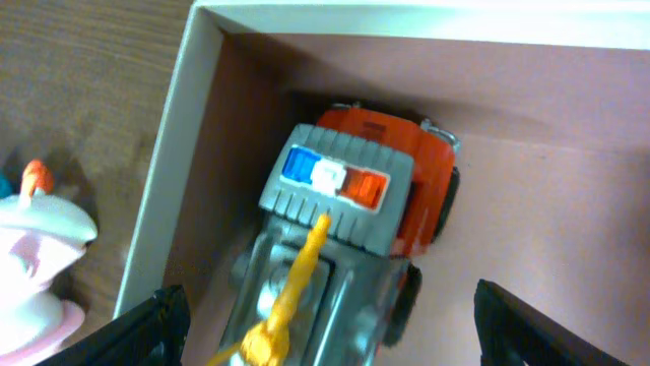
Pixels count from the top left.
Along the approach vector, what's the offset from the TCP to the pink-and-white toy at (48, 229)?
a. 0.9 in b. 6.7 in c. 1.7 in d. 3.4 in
d
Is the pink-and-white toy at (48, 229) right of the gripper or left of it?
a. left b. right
a
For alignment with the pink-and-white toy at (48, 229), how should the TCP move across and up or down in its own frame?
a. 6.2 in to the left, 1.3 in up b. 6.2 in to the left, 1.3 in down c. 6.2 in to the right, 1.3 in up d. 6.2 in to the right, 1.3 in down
b
